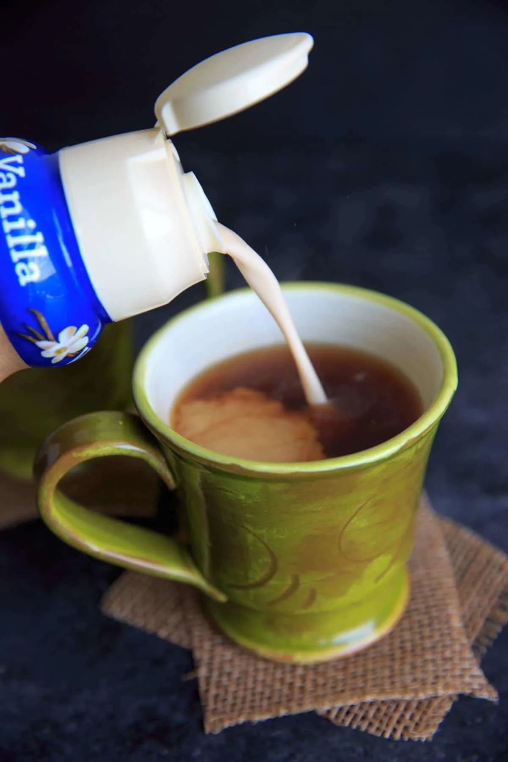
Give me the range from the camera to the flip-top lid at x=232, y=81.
Roughly 11.6in from the viewpoint.

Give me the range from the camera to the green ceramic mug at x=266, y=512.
Roughly 12.6in from the viewpoint.

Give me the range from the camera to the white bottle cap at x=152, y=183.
Roughly 11.6in from the viewpoint.

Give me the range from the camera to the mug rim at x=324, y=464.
Roughly 12.1in from the viewpoint.

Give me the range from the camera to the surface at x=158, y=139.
Roughly 11.7in from the viewpoint.

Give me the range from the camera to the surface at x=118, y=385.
Roughly 16.4in from the viewpoint.

